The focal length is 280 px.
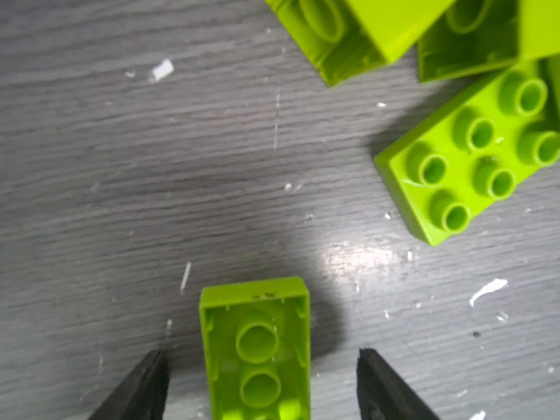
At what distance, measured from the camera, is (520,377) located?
0.429ft

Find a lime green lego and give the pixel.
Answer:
(256,371)

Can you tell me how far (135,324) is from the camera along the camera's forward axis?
89mm

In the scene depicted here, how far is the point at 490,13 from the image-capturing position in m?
0.066

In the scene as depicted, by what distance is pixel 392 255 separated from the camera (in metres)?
0.104

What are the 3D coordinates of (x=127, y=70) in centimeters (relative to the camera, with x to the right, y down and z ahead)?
(-4.1, -3.5, 7.3)

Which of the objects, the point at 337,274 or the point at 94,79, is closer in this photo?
the point at 94,79

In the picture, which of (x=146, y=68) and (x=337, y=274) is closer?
(x=146, y=68)

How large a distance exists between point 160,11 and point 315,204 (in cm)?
6.7

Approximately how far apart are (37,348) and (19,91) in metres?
0.073

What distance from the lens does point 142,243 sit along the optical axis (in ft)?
0.275

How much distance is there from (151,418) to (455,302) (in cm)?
11.1

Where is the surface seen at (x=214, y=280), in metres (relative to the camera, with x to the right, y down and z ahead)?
(-0.022, 0.021, 0.091)

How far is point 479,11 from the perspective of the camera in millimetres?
70

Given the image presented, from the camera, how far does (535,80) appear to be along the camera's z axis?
0.081 metres

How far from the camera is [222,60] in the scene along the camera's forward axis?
0.253 ft

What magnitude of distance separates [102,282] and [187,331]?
31mm
